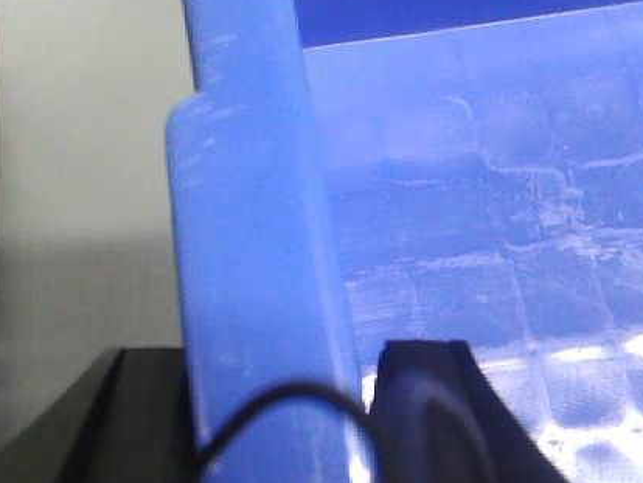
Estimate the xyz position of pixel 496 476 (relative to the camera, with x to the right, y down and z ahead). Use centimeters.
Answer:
(1.8, 2.4, 8.5)

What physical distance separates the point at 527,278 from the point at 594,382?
4.0 cm

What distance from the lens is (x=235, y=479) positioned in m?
0.104

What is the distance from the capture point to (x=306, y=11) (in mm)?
295

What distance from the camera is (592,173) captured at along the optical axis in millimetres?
292

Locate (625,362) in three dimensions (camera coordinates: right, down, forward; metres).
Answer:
(0.100, 0.040, 0.270)

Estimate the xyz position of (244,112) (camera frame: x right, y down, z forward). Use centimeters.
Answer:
(-0.9, -1.6, 9.2)

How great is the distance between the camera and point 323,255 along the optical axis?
0.104 meters

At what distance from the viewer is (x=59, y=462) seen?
84 millimetres

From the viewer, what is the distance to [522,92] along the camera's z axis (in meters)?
0.291

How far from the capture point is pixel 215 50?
0.311 ft

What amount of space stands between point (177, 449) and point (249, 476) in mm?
13

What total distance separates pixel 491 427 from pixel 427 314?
0.183 m

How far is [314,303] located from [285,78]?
0.109ft

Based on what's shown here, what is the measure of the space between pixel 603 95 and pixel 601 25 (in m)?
0.032

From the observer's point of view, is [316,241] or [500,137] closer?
[316,241]

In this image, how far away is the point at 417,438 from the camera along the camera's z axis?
0.096 m

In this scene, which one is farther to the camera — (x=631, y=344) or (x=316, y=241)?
(x=631, y=344)

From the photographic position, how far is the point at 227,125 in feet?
0.302

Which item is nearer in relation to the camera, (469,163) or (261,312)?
(261,312)

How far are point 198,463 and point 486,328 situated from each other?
193 mm
